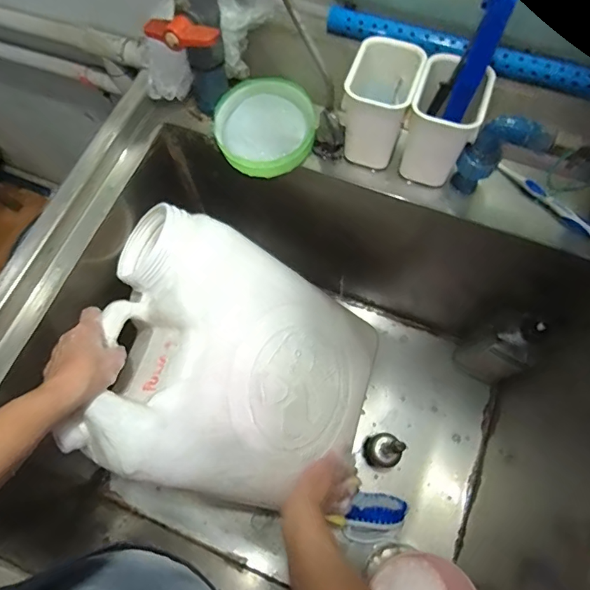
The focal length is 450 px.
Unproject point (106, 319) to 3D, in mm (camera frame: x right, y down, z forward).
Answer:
(-221, 29, 523)

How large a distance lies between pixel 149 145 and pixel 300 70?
0.21 metres

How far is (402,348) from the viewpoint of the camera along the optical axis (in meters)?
0.86

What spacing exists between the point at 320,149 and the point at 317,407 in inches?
13.75

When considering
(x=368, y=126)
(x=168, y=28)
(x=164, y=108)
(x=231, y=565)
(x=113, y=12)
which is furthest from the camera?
(x=113, y=12)

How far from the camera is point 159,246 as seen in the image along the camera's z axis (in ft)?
1.74

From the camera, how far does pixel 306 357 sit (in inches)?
24.49

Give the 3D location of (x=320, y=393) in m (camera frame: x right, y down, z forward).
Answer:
(0.036, 0.140, 0.636)

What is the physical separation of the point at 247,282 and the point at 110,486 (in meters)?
0.48

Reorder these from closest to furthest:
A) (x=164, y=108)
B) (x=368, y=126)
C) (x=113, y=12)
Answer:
(x=368, y=126) < (x=164, y=108) < (x=113, y=12)

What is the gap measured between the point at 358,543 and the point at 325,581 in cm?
36.0

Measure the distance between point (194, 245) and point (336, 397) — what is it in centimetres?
30.3

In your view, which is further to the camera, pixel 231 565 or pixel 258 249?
pixel 231 565

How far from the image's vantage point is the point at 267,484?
0.58 metres

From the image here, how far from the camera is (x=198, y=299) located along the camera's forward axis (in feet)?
1.76

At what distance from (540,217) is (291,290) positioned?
12.65 inches

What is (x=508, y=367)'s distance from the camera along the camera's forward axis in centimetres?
71.1

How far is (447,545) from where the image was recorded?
0.73m

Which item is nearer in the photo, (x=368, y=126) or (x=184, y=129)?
(x=368, y=126)

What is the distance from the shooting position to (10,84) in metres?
1.21

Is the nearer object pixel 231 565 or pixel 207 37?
pixel 207 37

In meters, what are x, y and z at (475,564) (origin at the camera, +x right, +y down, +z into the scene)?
(0.353, 0.525, 0.870)

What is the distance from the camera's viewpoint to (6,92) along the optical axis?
1226 millimetres
